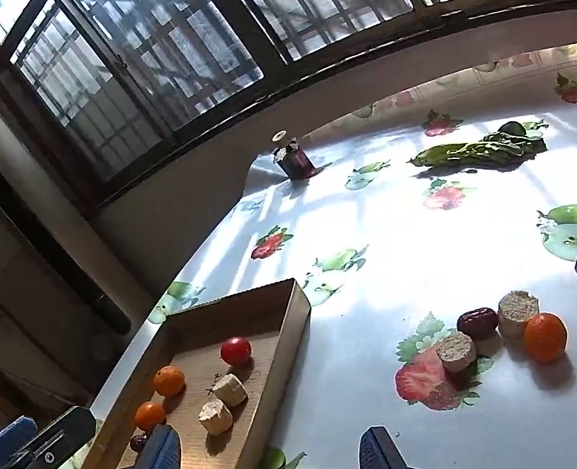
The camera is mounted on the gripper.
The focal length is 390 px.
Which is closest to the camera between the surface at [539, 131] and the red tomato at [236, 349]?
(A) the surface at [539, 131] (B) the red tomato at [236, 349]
B
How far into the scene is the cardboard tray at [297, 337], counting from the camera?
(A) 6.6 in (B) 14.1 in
B
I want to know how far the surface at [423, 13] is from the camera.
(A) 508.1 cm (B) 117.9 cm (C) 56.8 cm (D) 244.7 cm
B
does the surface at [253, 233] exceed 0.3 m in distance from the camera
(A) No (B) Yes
B
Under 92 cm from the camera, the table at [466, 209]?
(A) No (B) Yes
B
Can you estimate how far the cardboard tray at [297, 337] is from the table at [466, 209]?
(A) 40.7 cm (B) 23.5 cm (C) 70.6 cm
B
